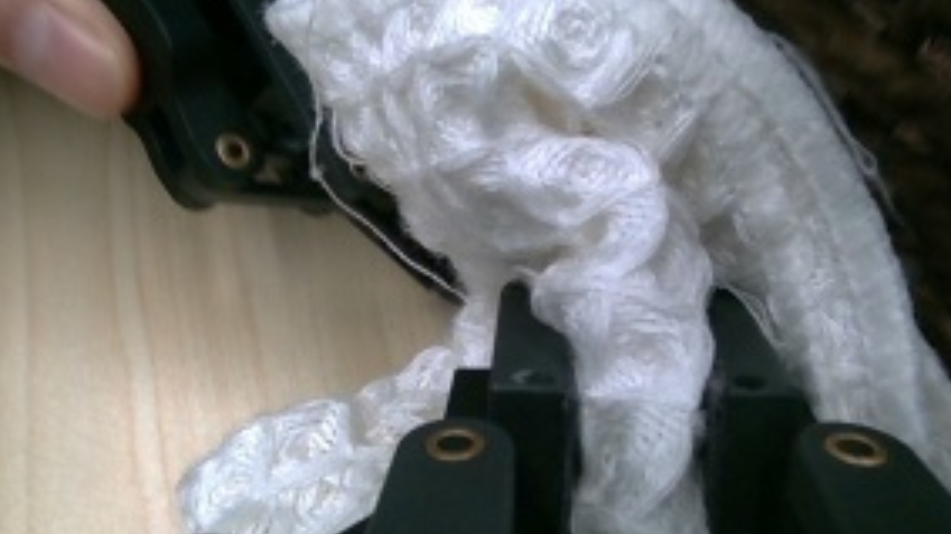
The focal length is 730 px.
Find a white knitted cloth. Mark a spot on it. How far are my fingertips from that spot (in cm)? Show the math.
Where the fingertips would meet: at (597, 317), depth ≈ 11.2 cm
White knitted cloth: at (596, 136), depth ≈ 8.6 cm
Forward = object depth - fingertip depth = 8.6 - 11.2 = -2.6 cm
Right of the fingertips ≈ -0.2 cm
Down from the fingertips ≈ -2.3 cm
Distance = sqrt(forward^2 + right^2 + down^2) = sqrt((-2.6)^2 + (-0.2)^2 + (-2.3)^2) = 3.5 cm
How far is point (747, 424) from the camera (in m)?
0.07
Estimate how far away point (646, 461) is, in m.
0.08
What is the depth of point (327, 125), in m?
0.12
